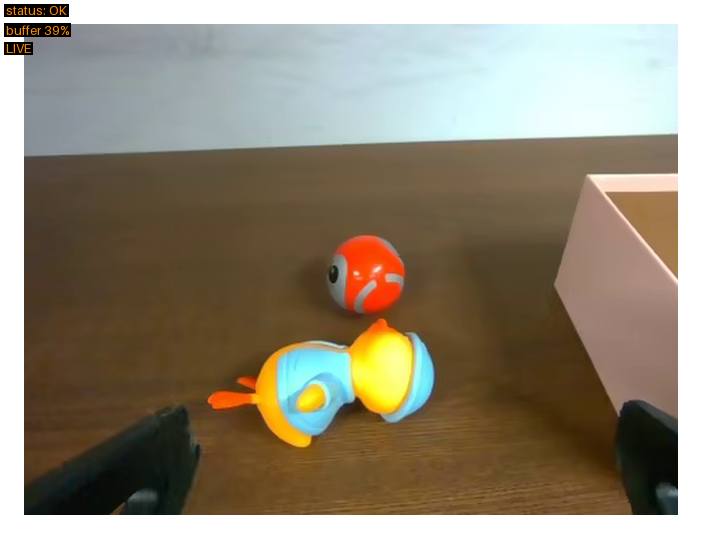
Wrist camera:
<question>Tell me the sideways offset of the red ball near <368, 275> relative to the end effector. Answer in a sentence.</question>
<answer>Laterally, the red ball near <368, 275> lies away from the gripper tips by 2.9 cm to the left.</answer>
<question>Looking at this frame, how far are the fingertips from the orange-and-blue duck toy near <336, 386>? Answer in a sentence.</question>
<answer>The orange-and-blue duck toy near <336, 386> sits 15.3 cm from the gripper's fingertips.</answer>
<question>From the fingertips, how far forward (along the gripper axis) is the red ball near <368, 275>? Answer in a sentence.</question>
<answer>Ignoring sideways offset, the red ball near <368, 275> is ahead of the fingertips along the gripper's pointing direction by 20.6 cm.</answer>
